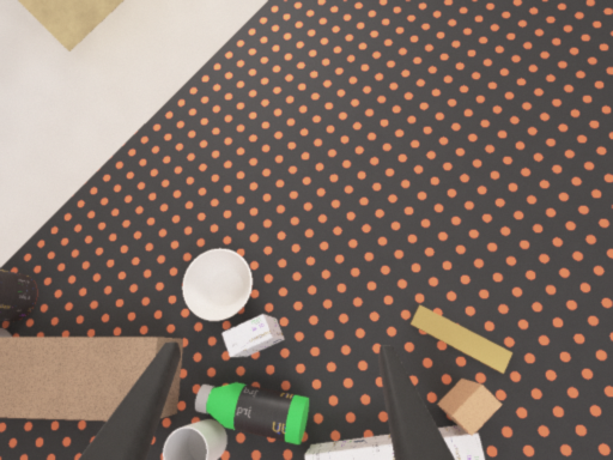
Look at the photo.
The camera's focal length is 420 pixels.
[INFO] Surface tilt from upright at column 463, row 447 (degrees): 90
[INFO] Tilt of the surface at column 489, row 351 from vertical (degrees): 90
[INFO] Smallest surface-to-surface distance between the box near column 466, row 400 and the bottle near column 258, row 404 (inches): 6
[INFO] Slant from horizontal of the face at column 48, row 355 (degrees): 0
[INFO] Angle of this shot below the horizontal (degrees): 72
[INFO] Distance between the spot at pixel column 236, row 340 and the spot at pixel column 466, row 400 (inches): 9
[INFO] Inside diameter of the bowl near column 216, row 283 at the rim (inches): 3
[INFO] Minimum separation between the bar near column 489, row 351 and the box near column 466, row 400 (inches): 1
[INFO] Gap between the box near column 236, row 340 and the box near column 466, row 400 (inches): 8
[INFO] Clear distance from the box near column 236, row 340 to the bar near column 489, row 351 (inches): 6
